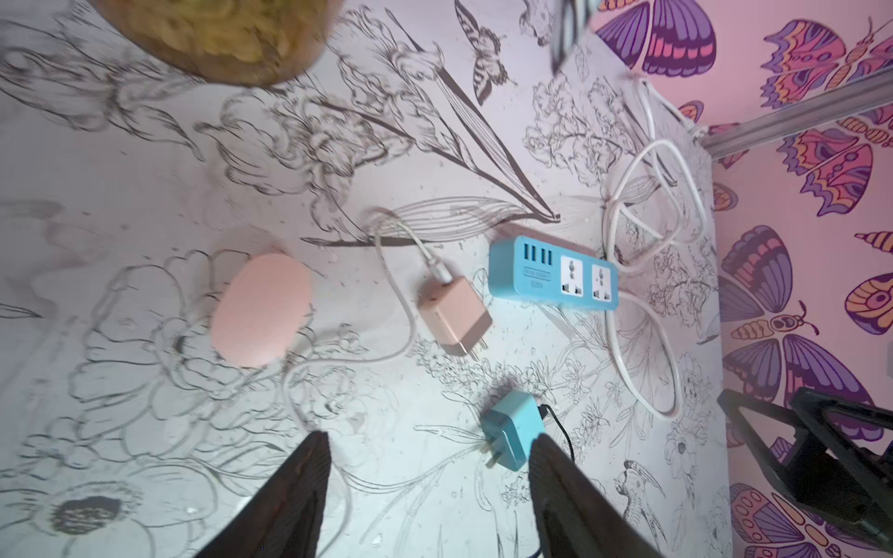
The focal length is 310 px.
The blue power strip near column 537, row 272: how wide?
Roughly 5.2 cm.
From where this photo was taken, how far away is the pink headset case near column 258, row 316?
I'd say 16.8 cm.
